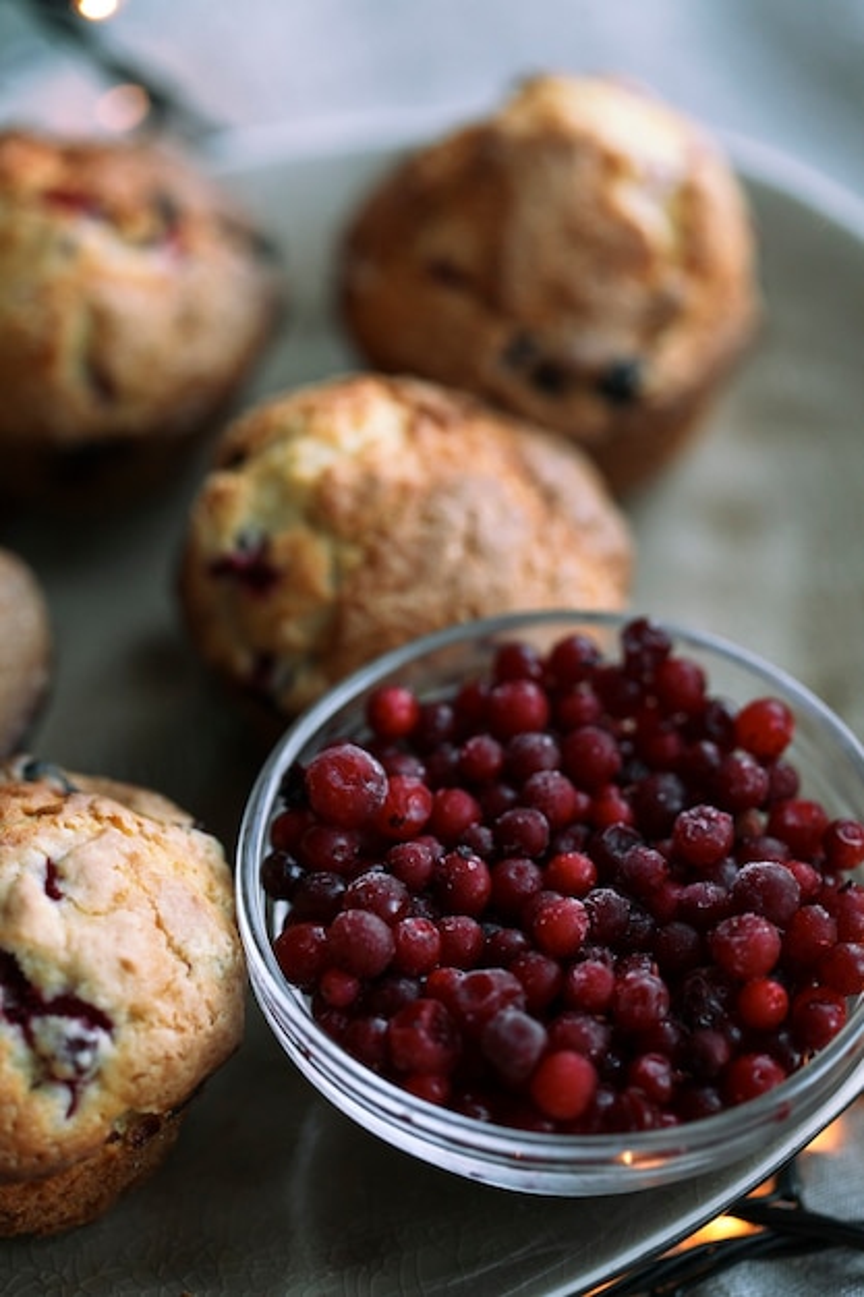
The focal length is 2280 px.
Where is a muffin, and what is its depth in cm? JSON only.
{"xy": [384, 531], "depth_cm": 35.8}
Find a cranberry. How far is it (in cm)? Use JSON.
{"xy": [347, 786], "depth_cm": 31.5}
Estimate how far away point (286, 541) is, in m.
0.360
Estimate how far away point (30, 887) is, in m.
0.301
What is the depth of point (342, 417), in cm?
37.0
